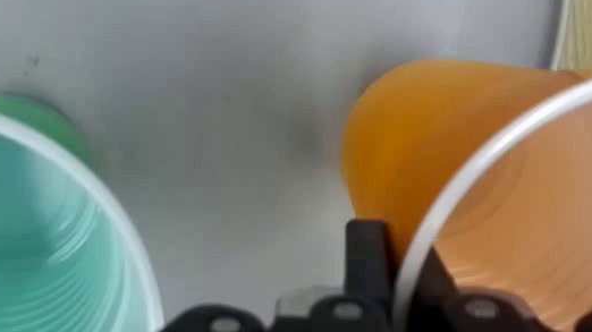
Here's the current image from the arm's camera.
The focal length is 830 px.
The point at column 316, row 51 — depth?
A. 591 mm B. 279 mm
B. 279 mm
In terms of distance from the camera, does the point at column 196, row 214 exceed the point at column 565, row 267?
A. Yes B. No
A. Yes
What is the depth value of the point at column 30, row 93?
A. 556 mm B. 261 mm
B. 261 mm
